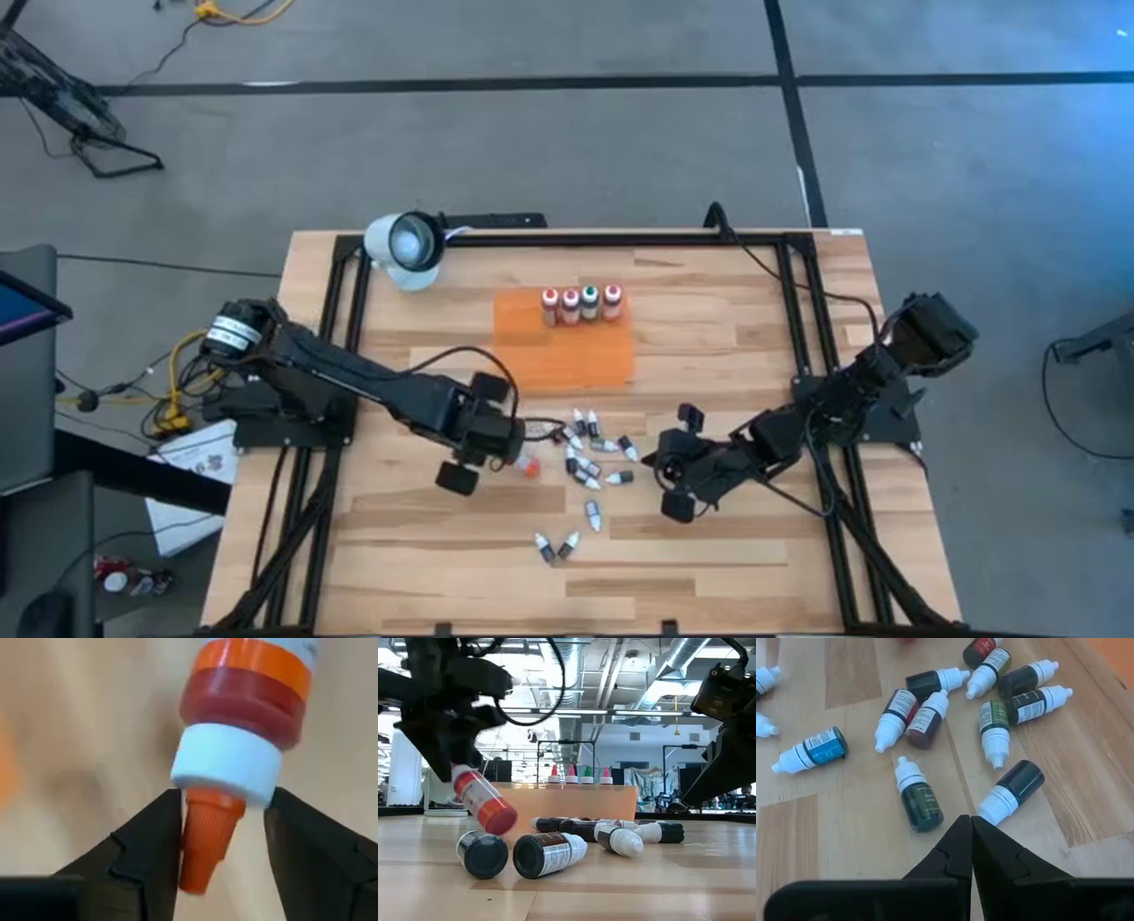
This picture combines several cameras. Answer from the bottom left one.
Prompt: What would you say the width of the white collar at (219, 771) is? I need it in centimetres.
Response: 1.5 centimetres

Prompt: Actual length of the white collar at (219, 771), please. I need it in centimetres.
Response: 2.5 centimetres

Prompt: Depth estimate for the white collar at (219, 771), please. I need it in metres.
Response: 0.089 metres

